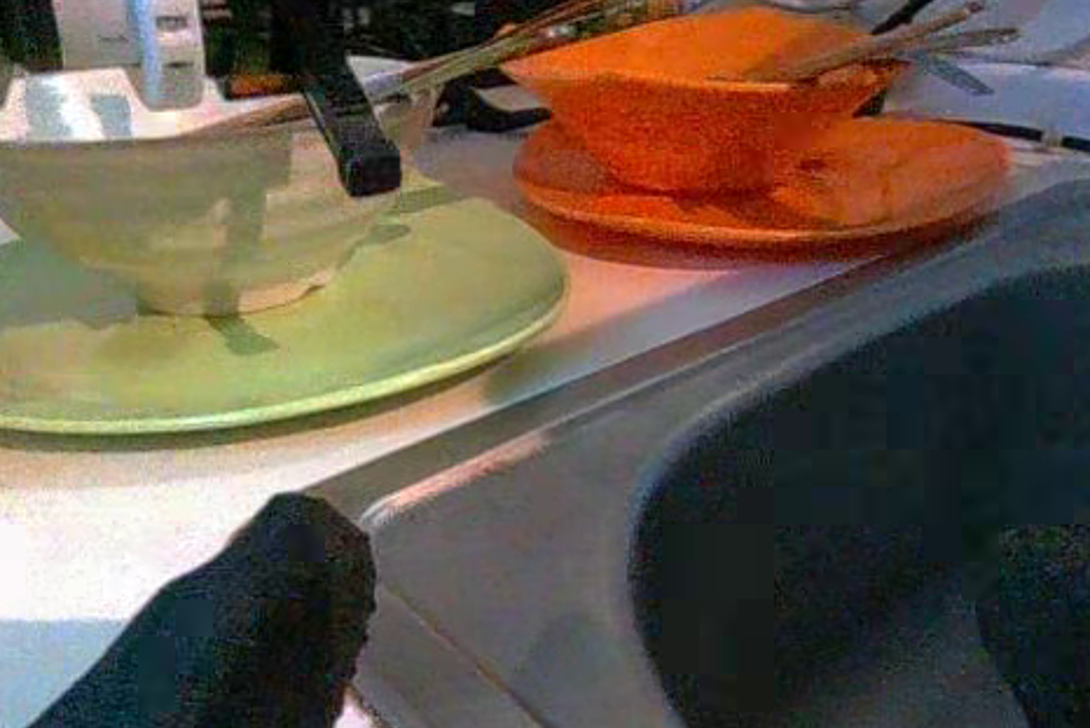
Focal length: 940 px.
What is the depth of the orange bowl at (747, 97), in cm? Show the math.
Actual size ≈ 13.7 cm
Edge pixels: (557, 122), (891, 80)
Apparent size = √((891 - 557)² + (122 - 80)²) = 337 px
Distance from the camera = focal length × actual size / apparent size = 940 × 13.7 / 337 = 38.2 cm
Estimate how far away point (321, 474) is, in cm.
24.0
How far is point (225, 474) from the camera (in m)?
0.24
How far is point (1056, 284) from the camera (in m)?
0.36
